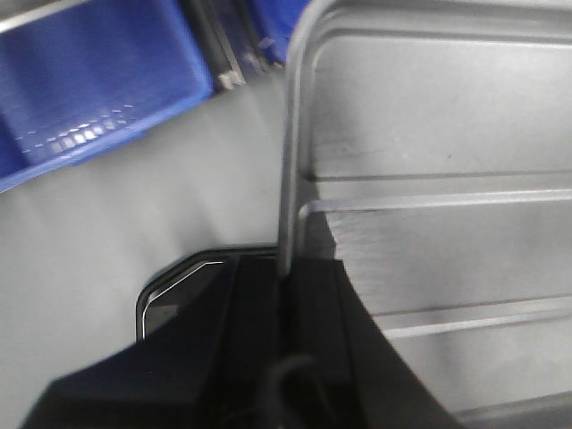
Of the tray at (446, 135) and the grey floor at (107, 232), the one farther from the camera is the grey floor.
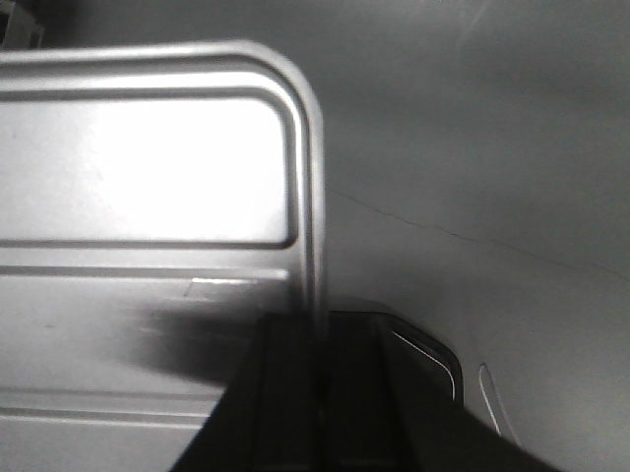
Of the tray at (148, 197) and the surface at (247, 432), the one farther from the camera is the tray at (148, 197).
